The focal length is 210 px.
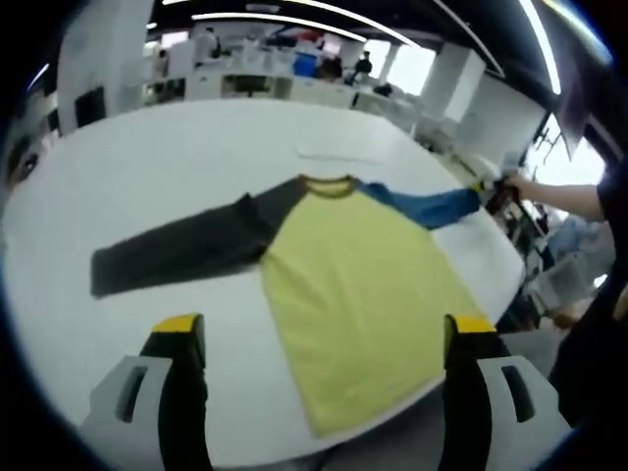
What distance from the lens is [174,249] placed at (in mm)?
250

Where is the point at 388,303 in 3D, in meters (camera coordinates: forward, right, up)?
(0.290, 0.098, -0.111)

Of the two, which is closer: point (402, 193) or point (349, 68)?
point (402, 193)

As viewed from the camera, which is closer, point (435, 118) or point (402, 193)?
point (402, 193)

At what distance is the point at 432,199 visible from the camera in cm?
55.1

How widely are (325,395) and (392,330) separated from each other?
0.437 ft

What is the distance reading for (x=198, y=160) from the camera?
0.407m

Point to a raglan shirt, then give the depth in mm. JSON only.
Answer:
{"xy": [353, 295], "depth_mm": 286}

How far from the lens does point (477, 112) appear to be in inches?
128.41

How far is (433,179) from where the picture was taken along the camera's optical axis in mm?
682

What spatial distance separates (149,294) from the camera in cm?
19.6

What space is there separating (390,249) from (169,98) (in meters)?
4.488

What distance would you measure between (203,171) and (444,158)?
4535mm

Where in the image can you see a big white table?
(147,167)

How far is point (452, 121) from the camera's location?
301.4cm

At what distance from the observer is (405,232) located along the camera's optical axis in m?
0.415

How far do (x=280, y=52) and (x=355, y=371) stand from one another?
2.577m

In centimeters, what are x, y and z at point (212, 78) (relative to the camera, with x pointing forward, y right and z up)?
(148.1, -111.8, 152.7)

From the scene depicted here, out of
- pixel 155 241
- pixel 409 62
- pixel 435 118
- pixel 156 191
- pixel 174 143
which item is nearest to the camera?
pixel 155 241
